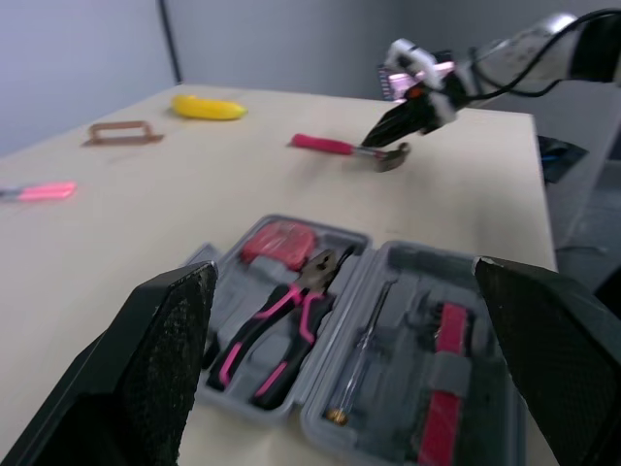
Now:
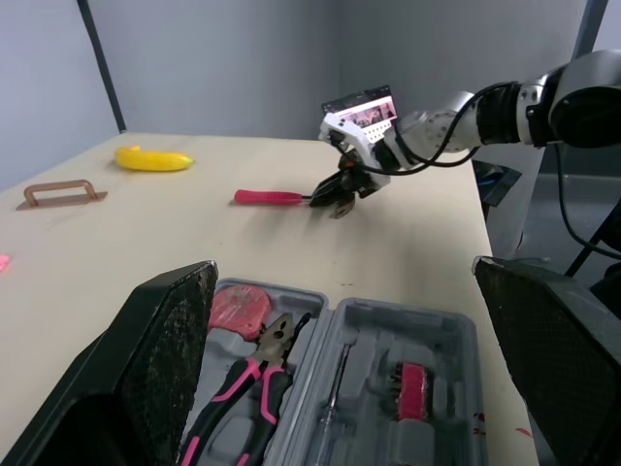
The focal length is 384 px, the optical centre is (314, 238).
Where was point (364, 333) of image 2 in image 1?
[406, 274]
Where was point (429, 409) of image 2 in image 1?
[468, 345]
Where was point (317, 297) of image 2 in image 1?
[362, 237]
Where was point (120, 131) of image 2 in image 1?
[178, 82]
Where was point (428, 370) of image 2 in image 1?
[469, 312]
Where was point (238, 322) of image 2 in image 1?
[282, 253]
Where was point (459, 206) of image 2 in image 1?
[517, 166]
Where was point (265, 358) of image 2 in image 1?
[306, 286]
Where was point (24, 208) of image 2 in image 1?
[88, 145]
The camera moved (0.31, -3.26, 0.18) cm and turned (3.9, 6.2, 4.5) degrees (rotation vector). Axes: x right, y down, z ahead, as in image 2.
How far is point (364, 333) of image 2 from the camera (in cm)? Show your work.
Same point in image 1: (406, 274)
Lens distortion: small
Without the rotation = (406, 274) rotated by (-3.9, -6.2, -4.5) degrees = (367, 294)
Shift in y = 294 - 333 = -39 px
Pixels from centre = 294 - 238 = 56 px
Depth = (focal length * move down - pixels from centre * move ahead) / shift = (384 * (-3.26) - 56 * 0.18) / (-39) = (-1251.84 - 10.08) / (-39) = -1261.92 / (-39) = 32.4 cm
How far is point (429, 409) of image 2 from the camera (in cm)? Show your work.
Same point in image 1: (468, 345)
Lens distortion: small
Without the rotation = (468, 345) rotated by (-3.9, -6.2, -4.5) degrees = (433, 358)
Shift in y = 358 - 409 = -51 px
Pixels from centre = 358 - 238 = 120 px
Depth = (focal length * move down - pixels from centre * move ahead) / shift = (384 * (-3.26) - 120 * 0.18) / (-51) = (-1251.84 - 21.6) / (-51) = -1273.44 / (-51) = 25.0 cm
